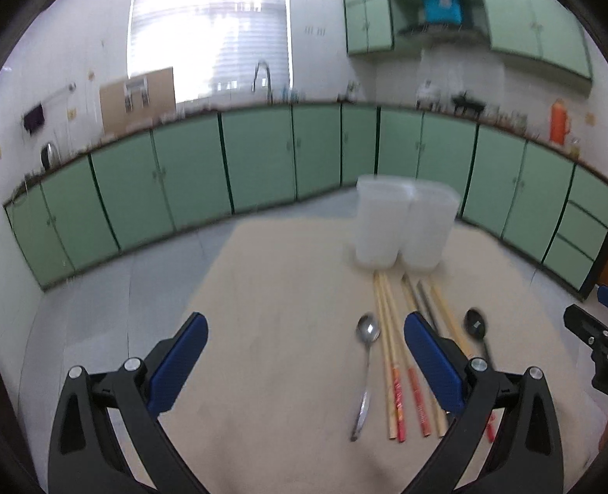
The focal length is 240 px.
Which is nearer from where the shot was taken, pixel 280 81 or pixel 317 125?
pixel 317 125

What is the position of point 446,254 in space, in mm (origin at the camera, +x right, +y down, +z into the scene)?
(248, 13, 362)

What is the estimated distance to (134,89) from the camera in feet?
3.27

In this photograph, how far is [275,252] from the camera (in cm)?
38.9

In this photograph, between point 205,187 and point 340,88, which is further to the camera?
point 340,88

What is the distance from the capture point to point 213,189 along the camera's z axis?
1453mm

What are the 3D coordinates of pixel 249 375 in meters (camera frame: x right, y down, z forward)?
(-0.055, 0.128, 0.209)

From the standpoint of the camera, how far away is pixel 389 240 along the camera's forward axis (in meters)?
0.32

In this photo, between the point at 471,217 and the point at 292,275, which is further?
the point at 471,217

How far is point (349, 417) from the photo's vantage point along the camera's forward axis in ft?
0.55

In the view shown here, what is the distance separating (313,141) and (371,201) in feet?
4.99

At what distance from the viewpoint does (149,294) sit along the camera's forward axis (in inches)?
39.76

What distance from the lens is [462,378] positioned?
6.0 cm

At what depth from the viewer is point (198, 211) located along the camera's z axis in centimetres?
146.3

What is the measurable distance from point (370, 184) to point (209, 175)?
1.33 metres

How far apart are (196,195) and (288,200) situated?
0.68 m

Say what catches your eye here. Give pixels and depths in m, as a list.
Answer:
- black spoon (478, 330): 0.221 m
- metal spoon (367, 360): 0.218 m
- beige cloth (274, 305): 0.291 m
- translucent white two-compartment holder (403, 227): 0.307 m

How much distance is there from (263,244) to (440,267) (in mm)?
298
